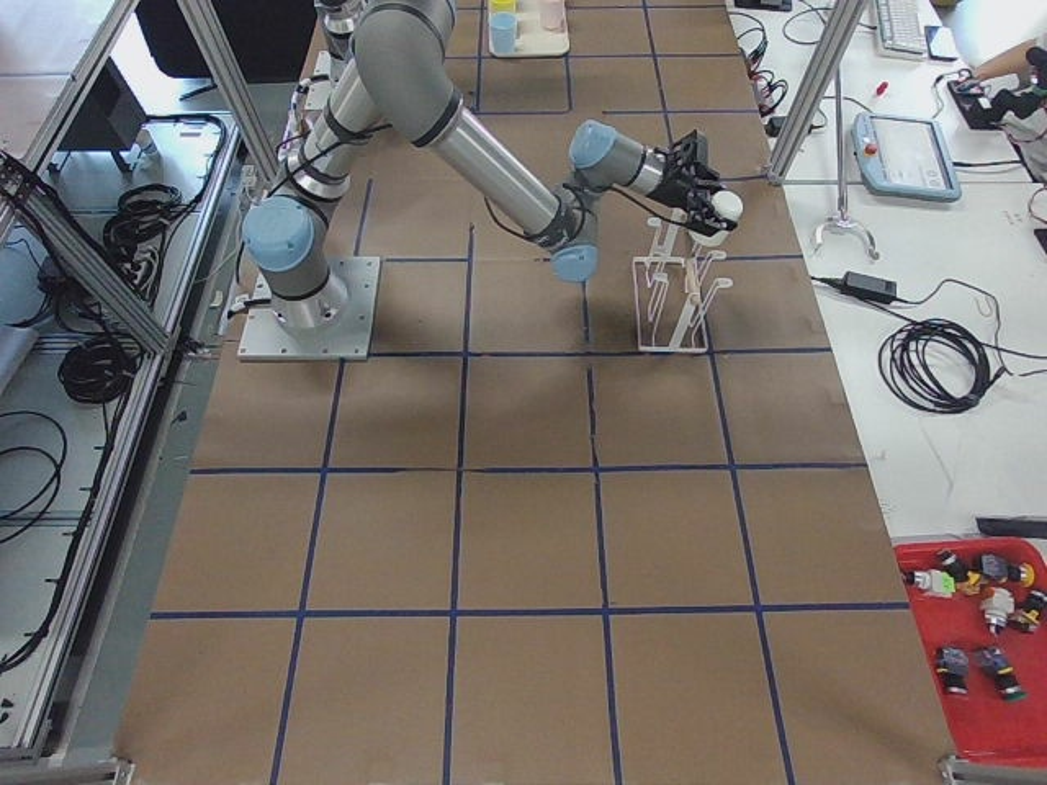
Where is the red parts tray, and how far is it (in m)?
(979, 602), 1.002 m
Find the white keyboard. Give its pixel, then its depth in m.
(902, 35), 1.765 m
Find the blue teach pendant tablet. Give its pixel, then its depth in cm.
(907, 157), 152.3 cm
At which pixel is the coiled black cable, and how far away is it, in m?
(934, 365), 1.239 m
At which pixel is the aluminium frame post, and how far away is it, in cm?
(836, 35), 110.5 cm
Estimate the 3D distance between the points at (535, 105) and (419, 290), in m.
0.652
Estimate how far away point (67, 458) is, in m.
1.786
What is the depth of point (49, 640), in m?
1.544
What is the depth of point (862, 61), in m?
1.766
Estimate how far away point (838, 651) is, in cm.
91.1
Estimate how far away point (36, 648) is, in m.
1.530
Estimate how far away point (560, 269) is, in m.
1.000
